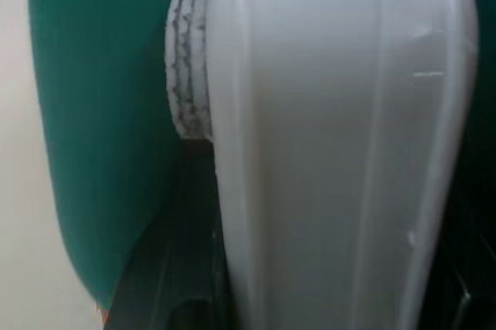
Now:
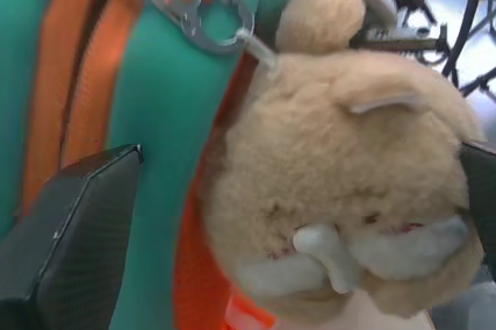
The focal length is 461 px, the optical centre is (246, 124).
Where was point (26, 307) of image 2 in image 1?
on the gripper
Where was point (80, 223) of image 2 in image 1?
on the gripper
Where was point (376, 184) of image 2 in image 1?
out of view
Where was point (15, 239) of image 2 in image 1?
on the gripper
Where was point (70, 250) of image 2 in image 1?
on the gripper
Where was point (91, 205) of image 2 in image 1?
on the gripper
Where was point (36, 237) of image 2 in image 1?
on the gripper
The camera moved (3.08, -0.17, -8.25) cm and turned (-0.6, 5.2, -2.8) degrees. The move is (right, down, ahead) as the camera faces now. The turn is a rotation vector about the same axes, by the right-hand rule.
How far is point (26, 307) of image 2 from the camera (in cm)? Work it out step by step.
In image 1: it moves with the camera, so can't triangulate
Depth by eye ≈ 5.4 cm
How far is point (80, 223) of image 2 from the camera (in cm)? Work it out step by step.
In image 1: it moves with the camera, so can't triangulate
Depth by eye ≈ 6.5 cm
